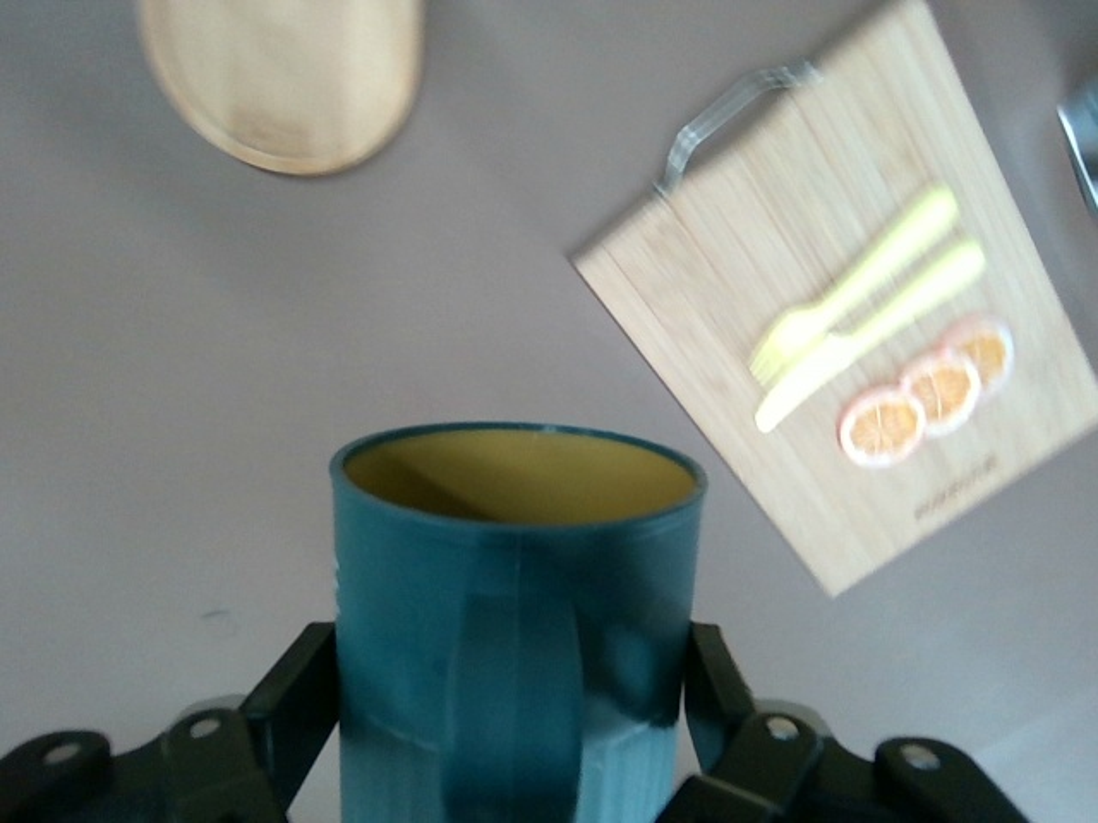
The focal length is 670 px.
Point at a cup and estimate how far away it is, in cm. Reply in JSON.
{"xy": [517, 558], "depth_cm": 10.3}
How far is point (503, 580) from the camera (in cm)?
10.4
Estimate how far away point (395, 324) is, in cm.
41.4
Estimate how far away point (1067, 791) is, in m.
0.655
